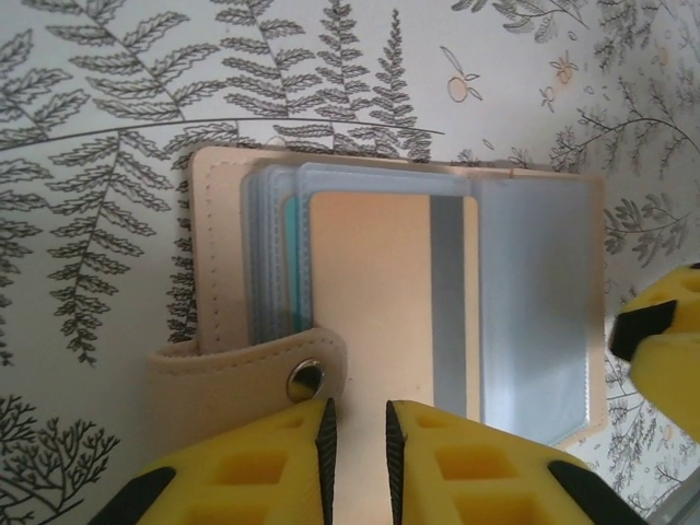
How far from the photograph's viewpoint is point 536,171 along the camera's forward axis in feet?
0.521

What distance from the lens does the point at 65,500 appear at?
0.080 m

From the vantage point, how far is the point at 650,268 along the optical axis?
8.51 inches

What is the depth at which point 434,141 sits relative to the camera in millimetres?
130

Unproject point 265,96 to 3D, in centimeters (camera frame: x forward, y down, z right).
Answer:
(10.0, -3.9, -2.1)

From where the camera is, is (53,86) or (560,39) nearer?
(53,86)

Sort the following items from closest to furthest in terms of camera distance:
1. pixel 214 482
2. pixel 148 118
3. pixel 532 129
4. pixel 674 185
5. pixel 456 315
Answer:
pixel 214 482
pixel 148 118
pixel 456 315
pixel 532 129
pixel 674 185

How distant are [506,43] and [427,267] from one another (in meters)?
0.091

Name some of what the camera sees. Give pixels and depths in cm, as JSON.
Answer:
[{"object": "peach card", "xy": [372, 296], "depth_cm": 10.6}, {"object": "teal card", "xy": [293, 264], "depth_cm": 9.5}, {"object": "card holder", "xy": [536, 307], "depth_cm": 15.1}]

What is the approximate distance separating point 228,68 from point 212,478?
82 millimetres

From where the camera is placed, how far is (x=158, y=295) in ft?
0.288

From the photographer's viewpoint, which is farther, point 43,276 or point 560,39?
point 560,39

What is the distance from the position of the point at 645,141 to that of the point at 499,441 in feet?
0.677

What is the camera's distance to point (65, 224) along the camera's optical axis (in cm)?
7.9

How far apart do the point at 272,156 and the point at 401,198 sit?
3.4 cm

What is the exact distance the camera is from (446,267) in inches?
4.77

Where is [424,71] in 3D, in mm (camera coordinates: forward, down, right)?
(127, -58, 21)

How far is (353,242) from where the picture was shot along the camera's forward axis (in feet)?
0.337
